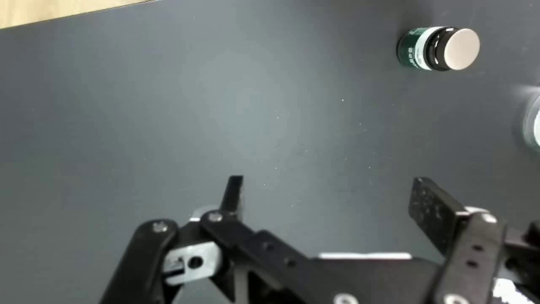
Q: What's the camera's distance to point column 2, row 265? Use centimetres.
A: 54.2cm
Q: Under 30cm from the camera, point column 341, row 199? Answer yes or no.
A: no
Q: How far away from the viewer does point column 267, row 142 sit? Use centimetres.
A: 55.9cm
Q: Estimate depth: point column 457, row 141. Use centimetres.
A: 63.9cm
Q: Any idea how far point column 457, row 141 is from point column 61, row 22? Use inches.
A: 28.7in
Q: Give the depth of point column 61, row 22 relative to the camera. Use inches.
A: 17.3in
